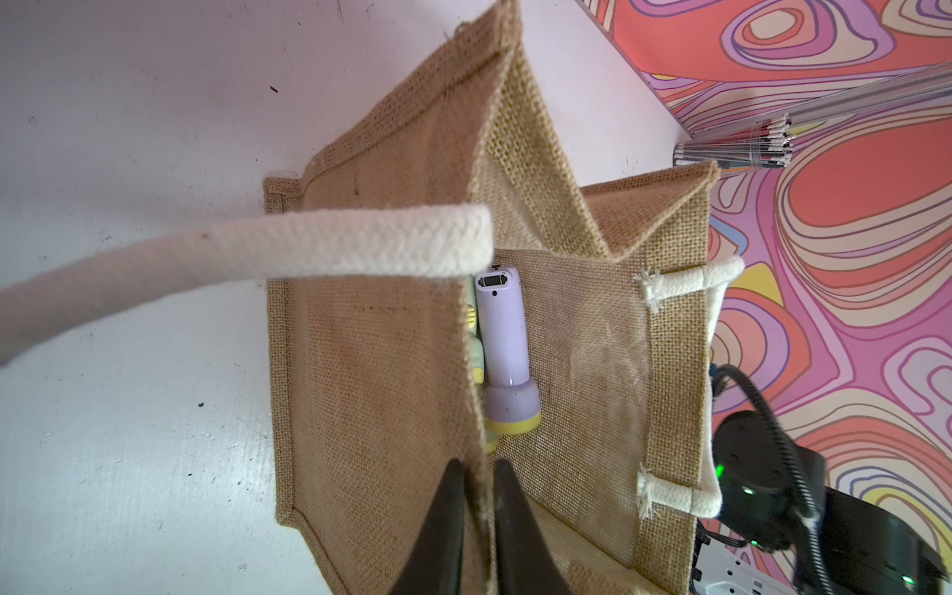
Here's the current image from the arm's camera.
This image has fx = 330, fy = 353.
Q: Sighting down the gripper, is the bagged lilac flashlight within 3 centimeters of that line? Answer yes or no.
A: no
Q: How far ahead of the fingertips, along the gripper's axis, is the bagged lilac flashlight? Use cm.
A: 16.3
